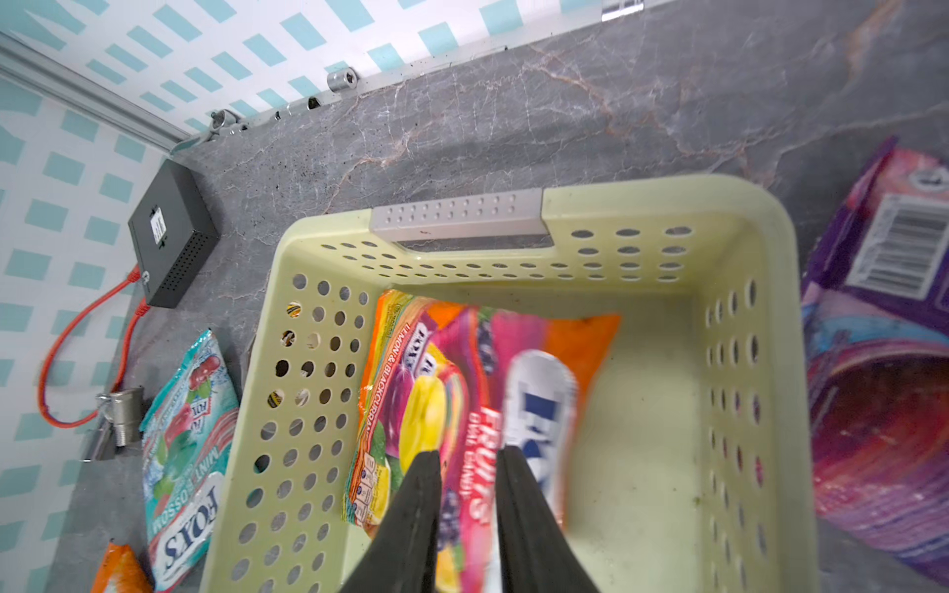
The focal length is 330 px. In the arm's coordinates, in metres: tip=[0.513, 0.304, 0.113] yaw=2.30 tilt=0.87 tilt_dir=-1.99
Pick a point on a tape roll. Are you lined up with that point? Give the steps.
Tape roll: pixel (341, 81)
Going straight down, the gripper lands at: (547, 442)
Error right in the picture ≈ -0.193 m
Error up in the picture ≈ 0.316 m
Picture right, in the arm's axes = (cos(yaw), sin(yaw)) = (cos(2.30), sin(2.30)) = (-0.666, 0.746)
Picture up, in the arm's axes = (-sin(yaw), cos(yaw)) = (-0.746, -0.666)
Move = error right × picture right + error up × picture up = -0.193 × (-0.666, 0.746) + 0.316 × (-0.746, -0.666) = (-0.107, -0.354) m
Target = tip + move = (0.513, 0.304) + (-0.107, -0.354) = (0.406, -0.050) m
Distance to move = √((-0.107)² + (-0.354)²) = 0.370 m
Lined up (within 0.02 m)? 0.370 ≥ 0.02, so no
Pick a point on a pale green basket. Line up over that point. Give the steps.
Pale green basket: pixel (690, 505)
Going straight down, the gripper lands at: (547, 442)
Error right in the picture ≈ 0.061 m
Error up in the picture ≈ -0.021 m
Picture right, in the arm's axes = (cos(yaw), sin(yaw)) = (cos(2.30), sin(2.30)) = (-0.666, 0.746)
Picture up, in the arm's axes = (-sin(yaw), cos(yaw)) = (-0.746, -0.666)
Move = error right × picture right + error up × picture up = 0.061 × (-0.666, 0.746) + (-0.021) × (-0.746, -0.666) = (-0.025, 0.059) m
Target = tip + move = (0.513, 0.304) + (-0.025, 0.059) = (0.488, 0.363) m
Distance to move = √((-0.025)² + 0.059²) = 0.064 m
Lined up before the move (within 0.02 m)? 0.064 ≥ 0.02, so no
